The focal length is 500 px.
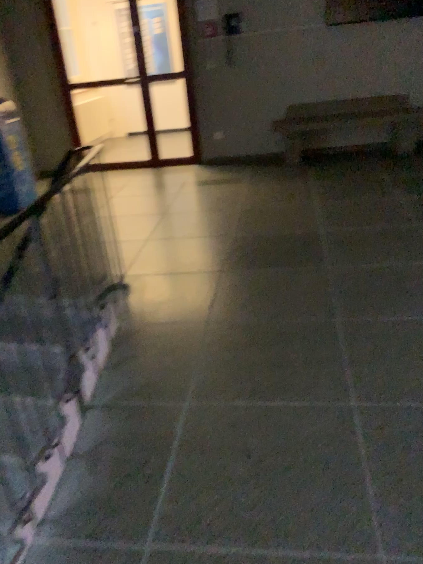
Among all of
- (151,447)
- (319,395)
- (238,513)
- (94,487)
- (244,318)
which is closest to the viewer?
(238,513)

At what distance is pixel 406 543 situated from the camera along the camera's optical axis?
57.7 inches

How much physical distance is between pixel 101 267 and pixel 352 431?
185 centimetres

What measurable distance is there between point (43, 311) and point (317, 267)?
1.81 metres

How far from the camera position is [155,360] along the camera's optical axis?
247 cm

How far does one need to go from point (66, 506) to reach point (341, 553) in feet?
2.98

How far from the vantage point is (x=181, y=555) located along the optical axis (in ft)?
4.93

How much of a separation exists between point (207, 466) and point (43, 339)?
5.60 feet

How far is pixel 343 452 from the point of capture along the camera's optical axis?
1810 mm

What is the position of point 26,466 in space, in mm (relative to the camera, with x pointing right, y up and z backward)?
(-1029, -1028, -2800)

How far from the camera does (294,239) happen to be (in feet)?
12.3

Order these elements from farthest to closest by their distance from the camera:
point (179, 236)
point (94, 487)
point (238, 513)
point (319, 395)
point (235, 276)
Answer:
point (179, 236)
point (235, 276)
point (319, 395)
point (94, 487)
point (238, 513)

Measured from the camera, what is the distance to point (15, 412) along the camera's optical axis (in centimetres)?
290

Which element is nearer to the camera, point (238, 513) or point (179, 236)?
point (238, 513)

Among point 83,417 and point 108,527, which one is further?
point 83,417

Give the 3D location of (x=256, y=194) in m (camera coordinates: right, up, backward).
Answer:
(0.44, 0.86, -4.95)

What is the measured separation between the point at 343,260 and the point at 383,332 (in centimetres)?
91

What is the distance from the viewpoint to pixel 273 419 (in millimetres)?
2001

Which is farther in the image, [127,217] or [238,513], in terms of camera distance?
[127,217]

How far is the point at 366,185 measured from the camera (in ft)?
15.8

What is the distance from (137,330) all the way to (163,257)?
1.02 metres

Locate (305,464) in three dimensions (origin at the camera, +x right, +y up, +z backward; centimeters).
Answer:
(33, -64, -178)

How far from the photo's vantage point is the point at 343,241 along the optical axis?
11.8 feet
